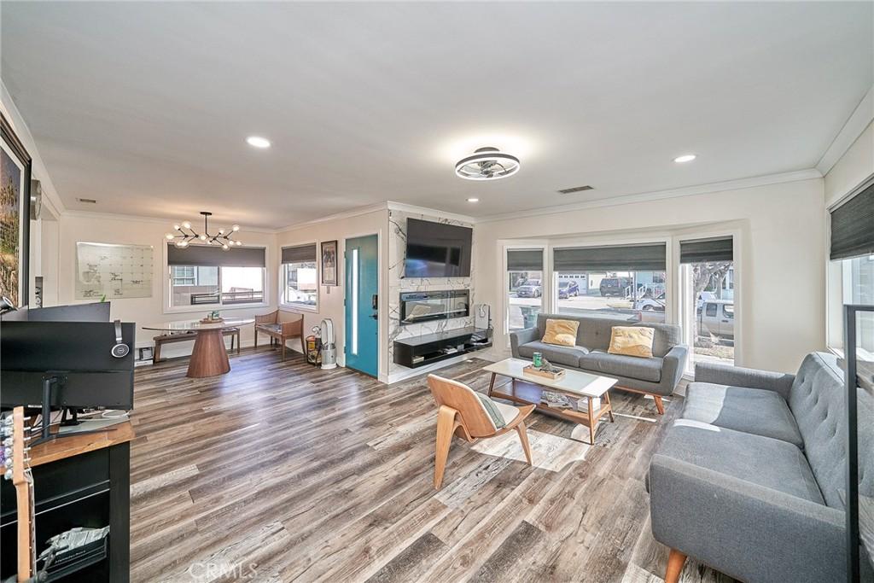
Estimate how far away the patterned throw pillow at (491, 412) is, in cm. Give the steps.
Endpoints: (480, 393), (501, 428)
True size: about 29.4 cm
Size in the image = sqrt((501 - 480)^2 + (428 - 393)^2) = 41 px
Focal length: about 330 px
Depth = focal length * true size / size in the image = 330 * 29.4 / 41 = 236.6 cm
